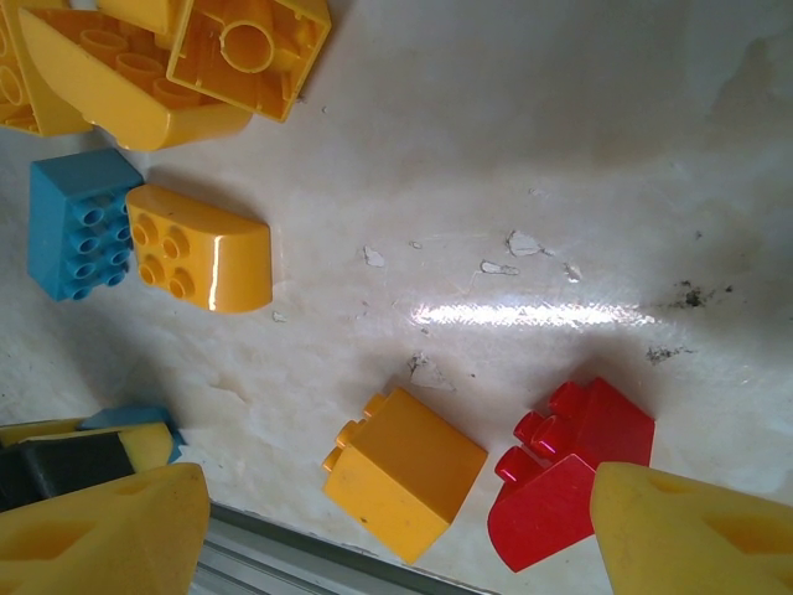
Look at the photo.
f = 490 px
<question>When painting this scene from back to front, would the rounded yellow brick at (198, 248) be painted after the red brick at (570, 465)?</question>
<answer>no</answer>
<question>If the red brick at (570, 465) were knocked directly away from the small blue brick at (81, 223), would it slide toward the left or right edge of the picture?</question>
<answer>right</answer>
<question>If a tape measure were stretched from the rounded yellow brick at (198, 248) to the yellow cube brick at (402, 471), which way would it unroll in the image, right or left?</question>
<answer>right</answer>
<question>To carry something from the yellow cube brick at (402, 471) over to the rounded yellow brick at (198, 248), which direction in the camera image does the arm travel, right or left?</question>
<answer>left</answer>
<question>Were both items moved onto the same ray from the camera without changing their distances, which would be the occluder, the rounded yellow brick at (198, 248) or the red brick at (570, 465)?</question>
<answer>the red brick</answer>
<question>If a person has spotted the red brick at (570, 465), is looking leftward in the picture the right advice for finding the small blue brick at (81, 223)?</question>
<answer>yes</answer>
